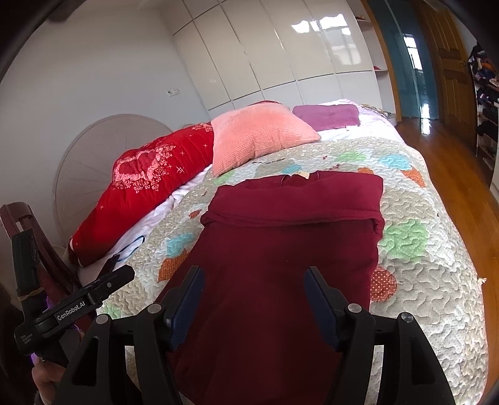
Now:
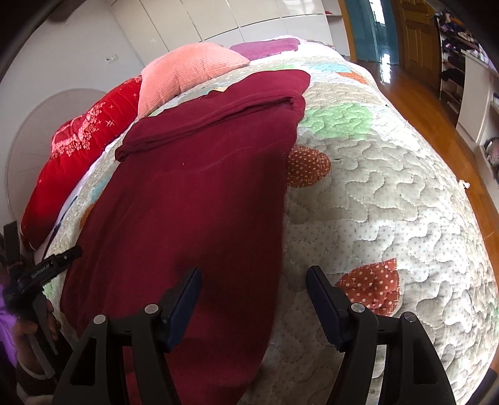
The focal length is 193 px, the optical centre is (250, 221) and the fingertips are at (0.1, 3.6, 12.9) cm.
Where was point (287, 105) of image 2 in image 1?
[371, 224]
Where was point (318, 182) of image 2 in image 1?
[388, 299]
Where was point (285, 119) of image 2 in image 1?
[369, 240]
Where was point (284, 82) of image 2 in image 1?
[370, 199]
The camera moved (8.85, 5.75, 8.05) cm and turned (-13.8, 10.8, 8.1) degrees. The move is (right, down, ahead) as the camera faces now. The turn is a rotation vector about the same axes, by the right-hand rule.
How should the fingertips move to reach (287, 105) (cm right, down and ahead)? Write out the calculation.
Same point in image 1: (371, 224)
Lens distortion: too large to triangulate
Depth ≈ 20.4 cm
Right of the camera ≈ 4.5 cm
Down from the camera ≈ -14.3 cm
From the fingertips = (right, down, depth) − fingertips = (4.5, -14.3, 20.4) − (0.1, 3.6, 12.9) = (4.4, -17.9, 7.5) cm
If I closed now, would that point be between the fingertips? no
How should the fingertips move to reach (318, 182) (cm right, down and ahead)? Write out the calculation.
Same point in image 1: (388, 299)
Lens distortion: too large to triangulate
Depth ≈ 14.6 cm
Right of the camera ≈ 5.5 cm
Down from the camera ≈ -3.2 cm
From the fingertips = (right, down, depth) − fingertips = (5.5, -3.2, 14.6) − (0.1, 3.6, 12.9) = (5.4, -6.8, 1.7) cm
If I closed now, would that point be between the fingertips? no
